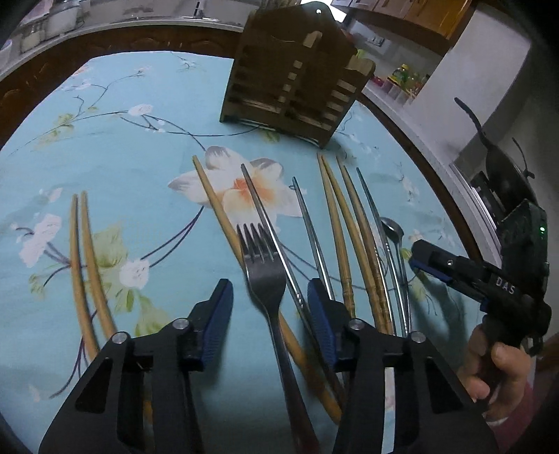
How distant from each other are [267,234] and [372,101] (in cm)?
68.6

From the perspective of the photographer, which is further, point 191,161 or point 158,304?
point 191,161

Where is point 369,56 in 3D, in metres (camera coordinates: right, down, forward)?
(0.583, -1.004, 0.847)

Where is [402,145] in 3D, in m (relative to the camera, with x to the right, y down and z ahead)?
(0.374, -0.237, 0.491)

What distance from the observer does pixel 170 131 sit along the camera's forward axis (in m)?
0.18

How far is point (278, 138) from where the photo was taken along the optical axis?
241mm

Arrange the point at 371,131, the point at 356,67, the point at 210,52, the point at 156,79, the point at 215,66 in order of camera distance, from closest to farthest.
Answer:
the point at 356,67, the point at 156,79, the point at 215,66, the point at 371,131, the point at 210,52

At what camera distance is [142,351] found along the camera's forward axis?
61 mm

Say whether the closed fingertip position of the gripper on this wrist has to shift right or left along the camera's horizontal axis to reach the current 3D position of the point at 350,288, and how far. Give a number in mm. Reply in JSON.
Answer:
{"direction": "right", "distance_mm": 63}

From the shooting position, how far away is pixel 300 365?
0.11 metres

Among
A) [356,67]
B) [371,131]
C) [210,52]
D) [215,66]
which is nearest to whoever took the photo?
[356,67]

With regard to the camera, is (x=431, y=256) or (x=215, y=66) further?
(x=215, y=66)

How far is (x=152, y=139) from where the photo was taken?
0.563 ft

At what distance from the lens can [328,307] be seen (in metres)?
0.09

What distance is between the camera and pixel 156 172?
0.15 meters

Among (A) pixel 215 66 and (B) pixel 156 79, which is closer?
(B) pixel 156 79

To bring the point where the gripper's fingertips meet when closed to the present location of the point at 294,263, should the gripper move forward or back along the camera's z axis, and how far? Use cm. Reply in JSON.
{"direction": "forward", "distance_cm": 2.3}

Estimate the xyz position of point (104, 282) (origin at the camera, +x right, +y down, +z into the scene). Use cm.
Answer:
(-9.7, 3.1, 9.7)

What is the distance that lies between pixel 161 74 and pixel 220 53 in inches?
35.95

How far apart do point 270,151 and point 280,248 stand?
11.7cm

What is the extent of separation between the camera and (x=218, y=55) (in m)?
0.86

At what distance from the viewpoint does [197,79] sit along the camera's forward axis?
279 mm

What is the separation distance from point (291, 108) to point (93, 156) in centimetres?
21.4

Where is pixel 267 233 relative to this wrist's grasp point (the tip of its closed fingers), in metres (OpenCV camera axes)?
(-0.001, -0.032, 0.027)

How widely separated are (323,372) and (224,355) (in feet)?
0.21

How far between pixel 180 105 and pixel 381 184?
0.29 metres

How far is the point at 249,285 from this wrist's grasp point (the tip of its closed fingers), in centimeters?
1.2
